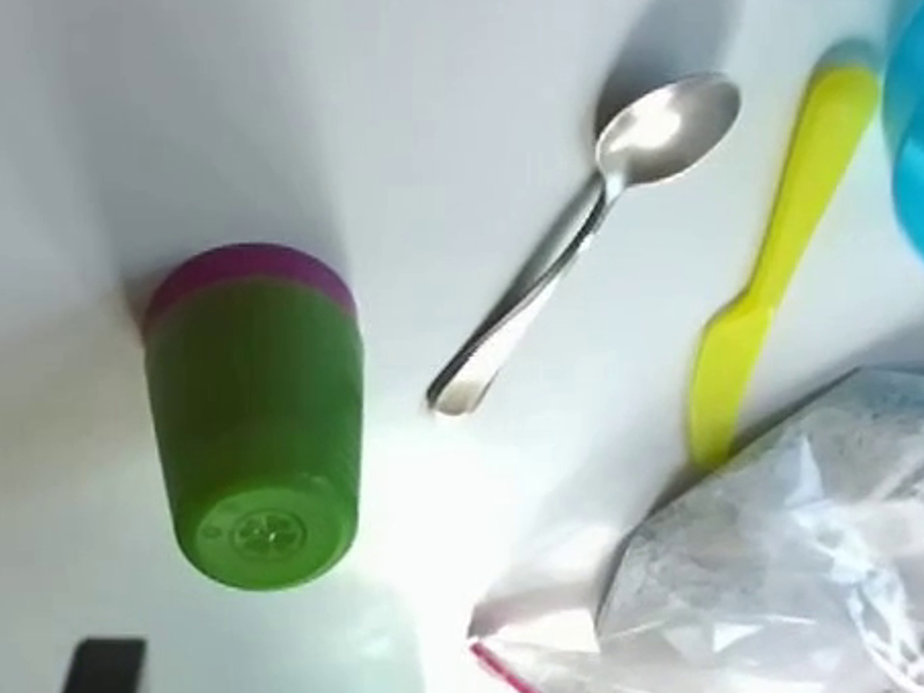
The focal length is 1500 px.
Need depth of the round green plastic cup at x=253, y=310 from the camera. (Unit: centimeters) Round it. Approx. 48 cm.
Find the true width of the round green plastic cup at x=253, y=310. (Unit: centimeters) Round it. Approx. 7 cm.
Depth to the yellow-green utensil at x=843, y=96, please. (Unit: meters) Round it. Approx. 0.47 m.
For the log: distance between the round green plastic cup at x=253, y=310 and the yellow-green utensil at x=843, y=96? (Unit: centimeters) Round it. Approx. 20 cm.
